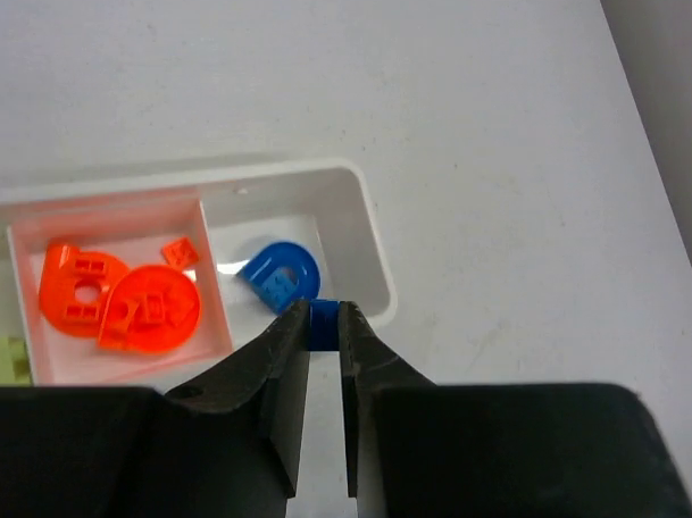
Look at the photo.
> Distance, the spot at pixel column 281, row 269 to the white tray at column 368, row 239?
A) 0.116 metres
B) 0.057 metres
B
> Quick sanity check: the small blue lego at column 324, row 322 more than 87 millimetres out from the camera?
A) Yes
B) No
A
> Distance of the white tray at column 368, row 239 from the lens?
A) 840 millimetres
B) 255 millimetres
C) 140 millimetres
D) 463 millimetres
B
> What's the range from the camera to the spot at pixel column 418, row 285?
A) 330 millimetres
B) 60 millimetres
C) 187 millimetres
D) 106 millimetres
A
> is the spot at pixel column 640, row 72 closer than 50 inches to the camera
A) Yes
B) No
A
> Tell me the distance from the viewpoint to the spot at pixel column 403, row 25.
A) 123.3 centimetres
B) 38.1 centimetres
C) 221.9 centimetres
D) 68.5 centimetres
B
